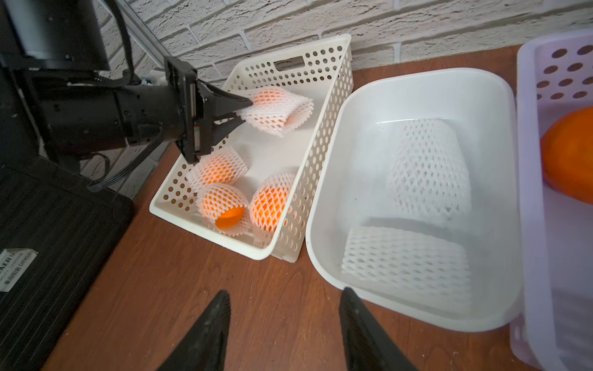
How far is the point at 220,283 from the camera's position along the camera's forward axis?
0.309 m

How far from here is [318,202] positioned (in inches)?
8.91

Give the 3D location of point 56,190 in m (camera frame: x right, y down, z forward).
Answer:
(-0.427, 0.014, 0.386)

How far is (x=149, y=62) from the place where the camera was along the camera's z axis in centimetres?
59.2

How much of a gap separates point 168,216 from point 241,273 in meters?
0.132

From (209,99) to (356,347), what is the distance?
0.236 meters

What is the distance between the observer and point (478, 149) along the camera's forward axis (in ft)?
0.761

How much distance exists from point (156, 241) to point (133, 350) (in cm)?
16.5

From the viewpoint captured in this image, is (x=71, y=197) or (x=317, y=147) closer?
(x=317, y=147)

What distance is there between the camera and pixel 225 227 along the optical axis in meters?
0.288

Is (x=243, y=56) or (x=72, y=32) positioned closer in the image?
(x=72, y=32)

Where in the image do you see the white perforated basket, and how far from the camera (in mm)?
(320, 128), 264 mm

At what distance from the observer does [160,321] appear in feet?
1.063

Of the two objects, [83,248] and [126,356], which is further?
[83,248]

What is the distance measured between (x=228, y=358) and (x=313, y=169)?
0.240m

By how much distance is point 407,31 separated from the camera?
1.133ft

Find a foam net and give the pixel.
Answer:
(275, 110)

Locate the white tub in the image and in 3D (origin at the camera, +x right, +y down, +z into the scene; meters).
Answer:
[417, 76], at (0.159, -0.119, 0.251)

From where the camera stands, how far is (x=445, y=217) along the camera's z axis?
219mm

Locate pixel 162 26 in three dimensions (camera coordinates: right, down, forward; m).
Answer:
(-0.321, -0.378, 0.542)
